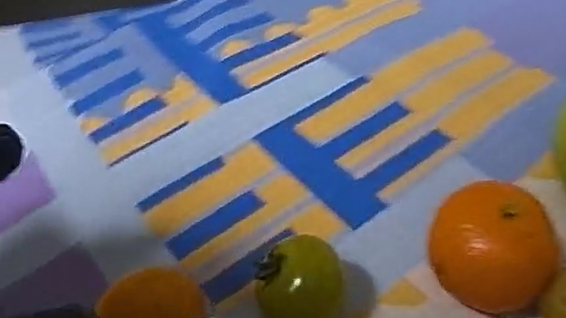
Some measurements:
Q1. With the gripper opened to 3 centimeters, will the orange at column 490, row 240 fit between the fingers? Return a boolean.
A1. False

Q2. Please estimate how far the green tomato at column 299, row 276 lies from the orange at column 490, row 240. Give it in cm. A rough figure will do. Answer in a sentence.
A2. The distance separating the green tomato at column 299, row 276 and the orange at column 490, row 240 is roughly 6 centimeters.

